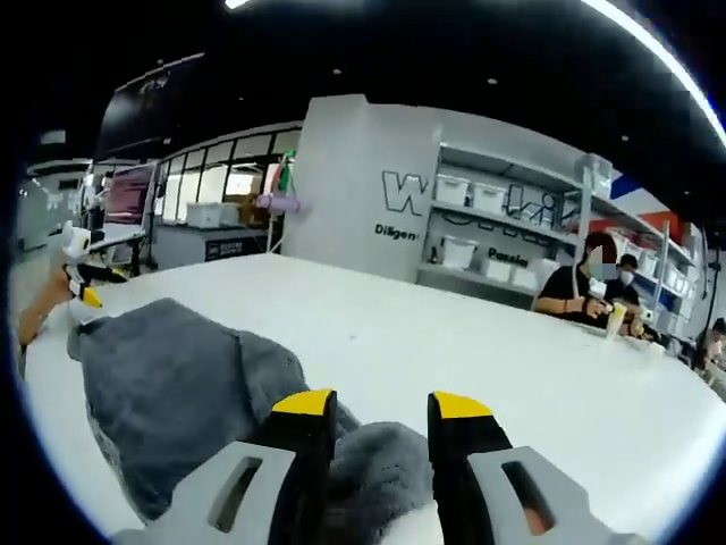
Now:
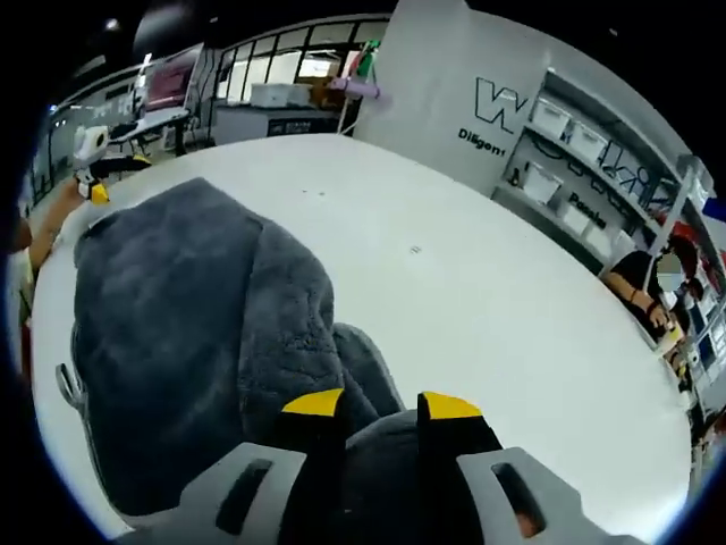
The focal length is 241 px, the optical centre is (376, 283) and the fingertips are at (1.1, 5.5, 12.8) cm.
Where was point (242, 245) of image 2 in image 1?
[224, 348]
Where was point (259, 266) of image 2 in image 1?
[248, 354]
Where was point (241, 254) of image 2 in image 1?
[222, 356]
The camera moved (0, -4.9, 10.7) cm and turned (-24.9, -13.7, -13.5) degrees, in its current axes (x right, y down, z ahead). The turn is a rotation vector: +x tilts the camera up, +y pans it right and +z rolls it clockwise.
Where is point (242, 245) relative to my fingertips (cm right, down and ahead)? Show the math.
In image 1: (224, 348)
Lens distortion: too large to triangulate
Estimated depth: about 25.2 cm
Right of the camera: about -16.0 cm
Down from the camera: about -4.5 cm
From the fingertips = (right, down, depth) - fingertips = (-16.0, -4.5, 25.2) - (1.1, 5.5, 12.8) = (-17.1, -10.0, 12.4) cm
Would the fingertips close on that exact spot? no
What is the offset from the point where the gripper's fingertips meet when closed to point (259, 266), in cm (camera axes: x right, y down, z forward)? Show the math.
In image 1: (248, 354)
Lens distortion: too large to triangulate
Estimated depth: about 18.4 cm
Right of the camera: about -9.8 cm
Down from the camera: about -1.4 cm
From the fingertips = (right, down, depth) - fingertips = (-9.8, -1.4, 18.4) - (1.1, 5.5, 12.8) = (-10.9, -6.9, 5.6) cm
Would the fingertips close on that exact spot? no
